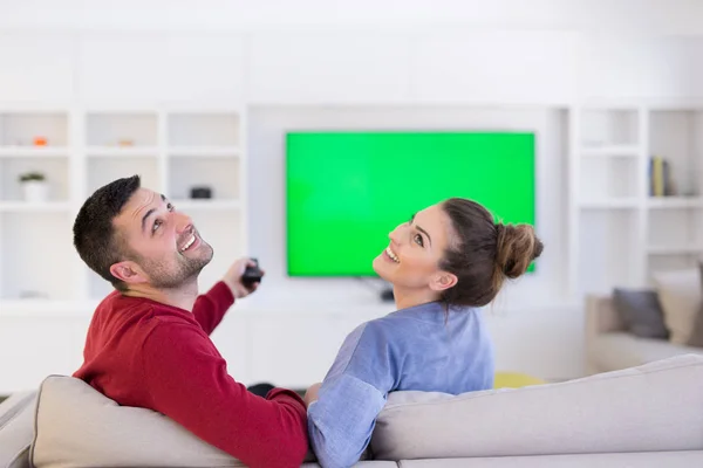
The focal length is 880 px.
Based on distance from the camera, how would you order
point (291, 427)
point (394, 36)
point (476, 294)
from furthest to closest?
point (394, 36) → point (476, 294) → point (291, 427)

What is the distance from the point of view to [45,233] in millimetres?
5793

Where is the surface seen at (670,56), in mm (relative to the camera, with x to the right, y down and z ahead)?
(2138, -1189, 5863)

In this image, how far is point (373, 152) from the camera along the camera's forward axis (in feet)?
19.1

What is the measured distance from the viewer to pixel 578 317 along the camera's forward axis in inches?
219

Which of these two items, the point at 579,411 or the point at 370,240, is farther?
the point at 370,240

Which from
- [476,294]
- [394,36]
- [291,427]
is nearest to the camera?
[291,427]

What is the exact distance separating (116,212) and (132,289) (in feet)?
0.54

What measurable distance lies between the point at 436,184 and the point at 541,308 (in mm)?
1069

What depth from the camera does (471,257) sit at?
1978 millimetres

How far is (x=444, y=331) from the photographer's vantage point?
1.87 m

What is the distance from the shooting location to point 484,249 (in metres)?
1.99

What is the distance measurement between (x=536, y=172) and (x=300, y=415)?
15.0 feet

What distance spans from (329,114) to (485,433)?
448 centimetres

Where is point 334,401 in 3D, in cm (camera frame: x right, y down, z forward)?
(-3, 30, 155)

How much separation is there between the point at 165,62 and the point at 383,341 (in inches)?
165

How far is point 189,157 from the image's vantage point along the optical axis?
5805 mm

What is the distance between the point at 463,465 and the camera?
1.47 metres

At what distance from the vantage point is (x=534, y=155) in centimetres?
586

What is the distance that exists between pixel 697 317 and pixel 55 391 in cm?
358

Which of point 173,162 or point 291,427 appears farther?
point 173,162

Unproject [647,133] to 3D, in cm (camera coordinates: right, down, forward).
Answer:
(194, -66, 574)
